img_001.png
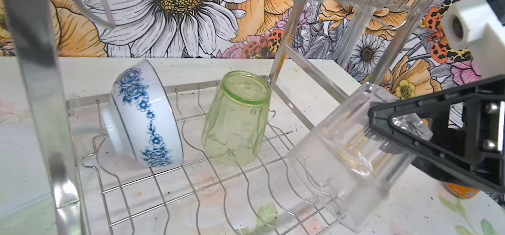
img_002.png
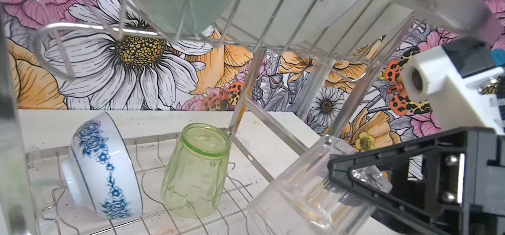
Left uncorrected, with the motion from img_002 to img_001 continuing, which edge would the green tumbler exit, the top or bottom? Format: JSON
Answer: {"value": "top"}
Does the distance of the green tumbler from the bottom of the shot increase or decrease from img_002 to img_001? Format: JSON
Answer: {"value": "increase"}
